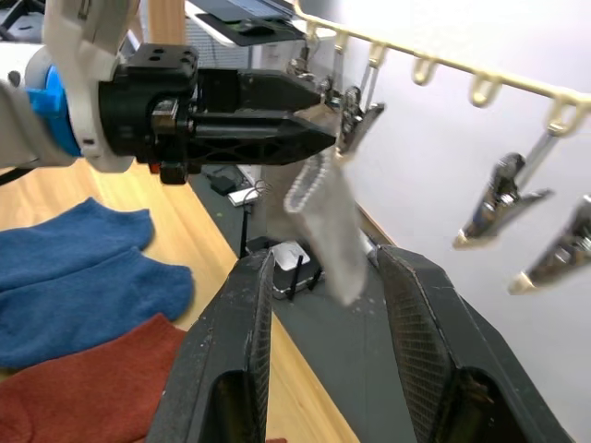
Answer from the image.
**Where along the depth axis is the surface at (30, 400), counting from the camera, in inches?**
around 10.4 in

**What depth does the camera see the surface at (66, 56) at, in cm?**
around 14.7 cm

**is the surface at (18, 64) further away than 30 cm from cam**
no

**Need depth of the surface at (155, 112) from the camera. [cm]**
around 17.0 cm

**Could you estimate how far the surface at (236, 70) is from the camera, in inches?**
around 8.1 in

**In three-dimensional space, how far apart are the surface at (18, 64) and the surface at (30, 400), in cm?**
around 24.0 cm

